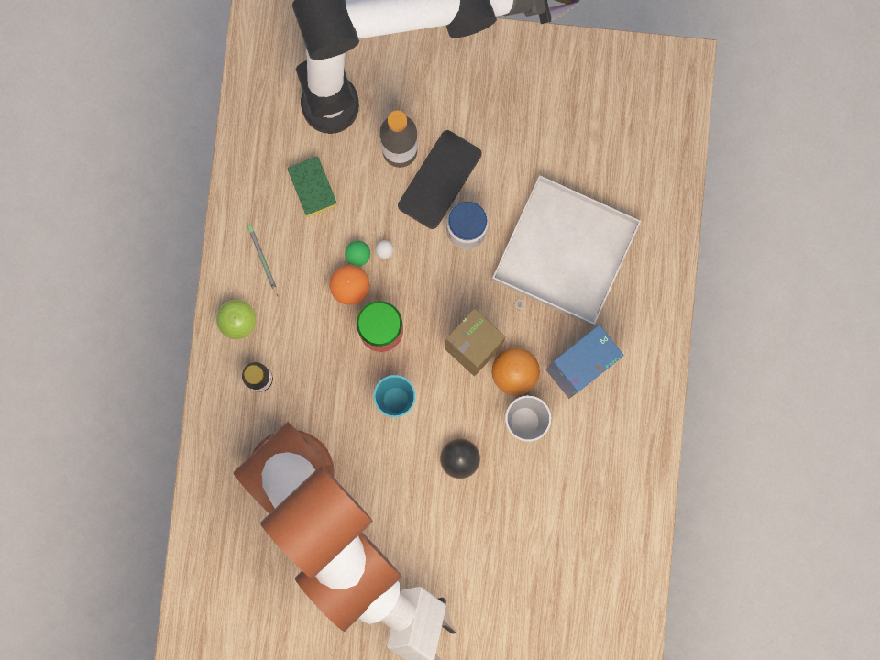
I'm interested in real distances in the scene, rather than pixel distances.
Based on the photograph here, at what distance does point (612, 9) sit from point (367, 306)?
1218 mm

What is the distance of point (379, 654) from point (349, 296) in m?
0.59

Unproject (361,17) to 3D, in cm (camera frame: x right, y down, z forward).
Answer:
(-11.0, -44.0, 242.0)

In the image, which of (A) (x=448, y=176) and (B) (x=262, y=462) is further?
(A) (x=448, y=176)

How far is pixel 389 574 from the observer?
249.4 cm

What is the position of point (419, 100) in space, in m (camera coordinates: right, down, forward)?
(-0.035, -0.389, 2.904)

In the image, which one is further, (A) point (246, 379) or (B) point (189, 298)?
(B) point (189, 298)

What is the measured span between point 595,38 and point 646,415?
64.6 cm

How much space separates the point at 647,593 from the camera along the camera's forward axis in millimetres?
2825

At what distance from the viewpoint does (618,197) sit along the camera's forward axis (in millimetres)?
2889

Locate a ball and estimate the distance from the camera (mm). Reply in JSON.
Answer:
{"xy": [459, 458], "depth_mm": 2779}

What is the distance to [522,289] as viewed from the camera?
2870 millimetres

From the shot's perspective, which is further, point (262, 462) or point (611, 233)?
point (611, 233)

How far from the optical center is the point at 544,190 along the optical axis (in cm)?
288.7

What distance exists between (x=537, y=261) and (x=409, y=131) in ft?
1.08

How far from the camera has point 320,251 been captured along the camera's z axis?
113.31 inches

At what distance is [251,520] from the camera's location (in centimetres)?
283.4

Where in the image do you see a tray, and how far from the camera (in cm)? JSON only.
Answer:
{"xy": [566, 250], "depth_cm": 287.7}

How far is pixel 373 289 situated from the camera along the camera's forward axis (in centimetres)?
287.2
